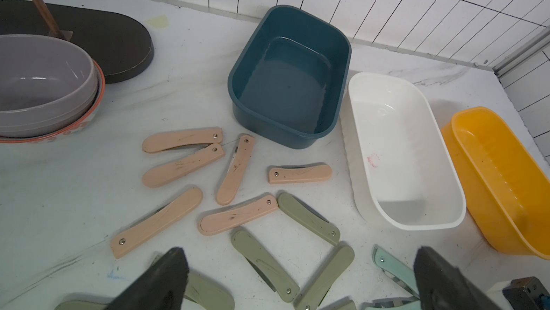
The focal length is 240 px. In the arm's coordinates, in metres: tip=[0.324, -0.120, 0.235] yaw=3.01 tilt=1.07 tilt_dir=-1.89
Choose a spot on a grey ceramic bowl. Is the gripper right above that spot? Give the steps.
Grey ceramic bowl: pixel (21, 81)
Spot straight below the gripper: (232, 275)
Offset right in the picture ~ -0.257 m
Offset up in the picture ~ 0.170 m
Picture right, in the arm's axes = (cos(yaw), sin(yaw)) = (cos(3.01), sin(3.01)) = (-0.991, 0.131)
Picture up, in the arm's axes = (-sin(yaw), cos(yaw)) = (-0.131, -0.991)
Move = offset right * picture right + offset up * picture up = -0.257 * (-0.991, 0.131) + 0.170 * (-0.131, -0.991) = (0.232, -0.202) m
Goal = tip + move = (0.324, -0.120) + (0.232, -0.202) = (0.556, -0.322) m
Distance to move = sqrt(0.232**2 + (-0.202)**2) = 0.308 m
Lined up (within 0.02 m)? 0.308 >= 0.02, so no
